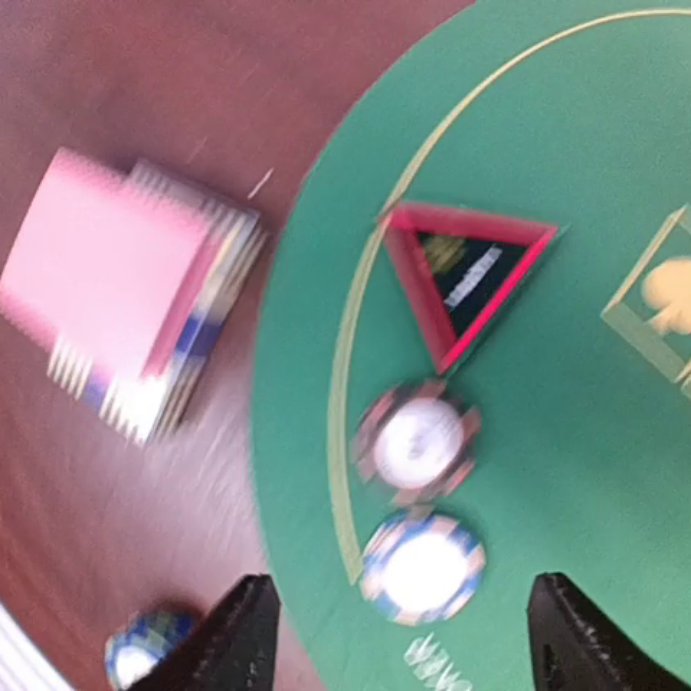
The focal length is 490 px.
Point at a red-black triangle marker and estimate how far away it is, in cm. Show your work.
Location: (461, 259)
Edge pixels: (389, 217), (503, 304)
Size in the image = √((503 − 389)² + (304 − 217)²) = 143 px
True size ≈ 5.1 cm
Depth = focal length × true size / size in the image = 490 × 5.1 / 143 = 17.5 cm
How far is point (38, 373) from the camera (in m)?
0.20
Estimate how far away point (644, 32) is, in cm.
17.8
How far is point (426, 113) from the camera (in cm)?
18.4
